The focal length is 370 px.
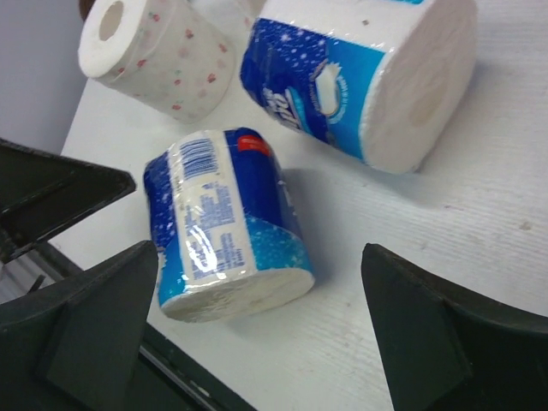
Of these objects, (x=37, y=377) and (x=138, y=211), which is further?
(x=138, y=211)

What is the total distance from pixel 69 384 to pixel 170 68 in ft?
1.027

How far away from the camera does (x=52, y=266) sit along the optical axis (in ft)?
1.723

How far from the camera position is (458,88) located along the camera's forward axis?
0.238m

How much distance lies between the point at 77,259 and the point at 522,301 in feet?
1.628

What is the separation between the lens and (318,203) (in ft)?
0.995

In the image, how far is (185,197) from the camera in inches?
9.38

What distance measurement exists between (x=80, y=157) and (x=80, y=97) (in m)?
0.152

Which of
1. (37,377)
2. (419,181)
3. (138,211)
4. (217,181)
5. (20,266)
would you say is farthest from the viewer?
(20,266)

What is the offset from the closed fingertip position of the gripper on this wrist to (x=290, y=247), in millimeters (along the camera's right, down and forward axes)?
(17, 8, 83)

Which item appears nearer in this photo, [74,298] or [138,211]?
[74,298]

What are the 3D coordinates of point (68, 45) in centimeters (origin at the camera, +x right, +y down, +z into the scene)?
(-34.0, -26.3, 59.9)

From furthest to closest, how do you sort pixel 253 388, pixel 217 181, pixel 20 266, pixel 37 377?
pixel 20 266 → pixel 253 388 → pixel 217 181 → pixel 37 377

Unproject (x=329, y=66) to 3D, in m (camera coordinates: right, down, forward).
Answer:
(0.029, -0.074, 0.198)

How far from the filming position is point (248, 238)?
0.731ft

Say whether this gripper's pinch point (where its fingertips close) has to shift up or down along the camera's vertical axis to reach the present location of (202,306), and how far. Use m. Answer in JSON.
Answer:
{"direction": "down", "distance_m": 0.048}

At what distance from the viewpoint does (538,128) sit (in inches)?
8.95

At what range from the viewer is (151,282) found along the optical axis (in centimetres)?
13.9

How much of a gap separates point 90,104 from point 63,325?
0.576 meters

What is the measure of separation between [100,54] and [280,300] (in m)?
0.270

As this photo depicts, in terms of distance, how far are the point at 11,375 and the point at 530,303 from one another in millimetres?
243

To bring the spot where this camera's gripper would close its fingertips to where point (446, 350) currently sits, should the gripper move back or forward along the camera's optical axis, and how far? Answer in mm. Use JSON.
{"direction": "back", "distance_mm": 67}

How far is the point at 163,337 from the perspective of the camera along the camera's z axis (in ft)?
1.215

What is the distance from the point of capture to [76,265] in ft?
1.629

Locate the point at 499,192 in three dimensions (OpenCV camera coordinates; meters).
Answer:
(0.140, -0.008, 0.232)

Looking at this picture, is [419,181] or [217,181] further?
[419,181]

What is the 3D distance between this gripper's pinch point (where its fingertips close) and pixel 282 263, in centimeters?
7.6
